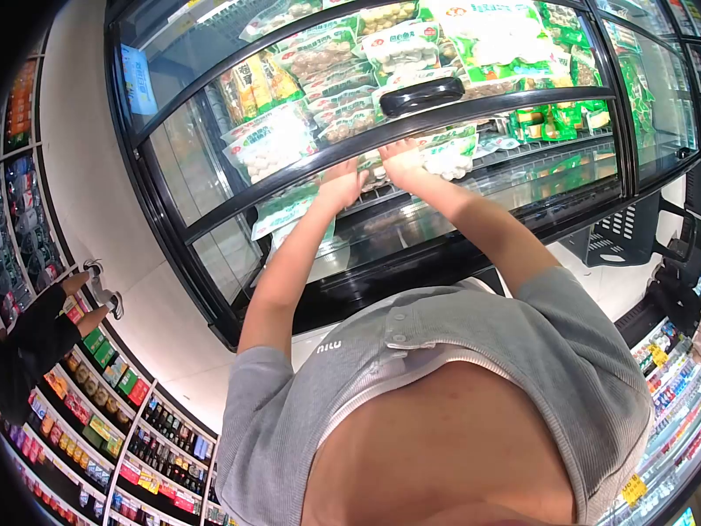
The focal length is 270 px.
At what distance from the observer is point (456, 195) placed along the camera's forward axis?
1.194 ft

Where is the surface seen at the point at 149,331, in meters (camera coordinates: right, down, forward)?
(-1.539, 0.482, 1.567)

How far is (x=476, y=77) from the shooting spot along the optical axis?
0.893ft

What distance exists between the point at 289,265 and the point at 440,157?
427 mm

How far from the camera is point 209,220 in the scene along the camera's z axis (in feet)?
1.286

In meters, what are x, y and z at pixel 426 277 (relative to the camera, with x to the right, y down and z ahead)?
(0.120, 0.023, 0.415)

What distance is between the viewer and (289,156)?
0.596 metres

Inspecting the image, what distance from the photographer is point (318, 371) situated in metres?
0.222

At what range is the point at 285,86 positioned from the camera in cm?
58.0

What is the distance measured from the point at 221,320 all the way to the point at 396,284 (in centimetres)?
32.4

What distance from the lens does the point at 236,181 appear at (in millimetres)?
623

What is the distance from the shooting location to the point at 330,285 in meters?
0.451

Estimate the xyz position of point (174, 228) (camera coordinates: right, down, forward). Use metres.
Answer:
(-0.305, -0.062, 0.391)

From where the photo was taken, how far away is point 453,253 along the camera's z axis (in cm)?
39.9

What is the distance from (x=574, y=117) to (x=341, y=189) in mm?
779

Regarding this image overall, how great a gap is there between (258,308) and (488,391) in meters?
0.282

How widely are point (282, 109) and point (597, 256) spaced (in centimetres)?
126.0

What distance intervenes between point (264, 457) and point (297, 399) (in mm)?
60
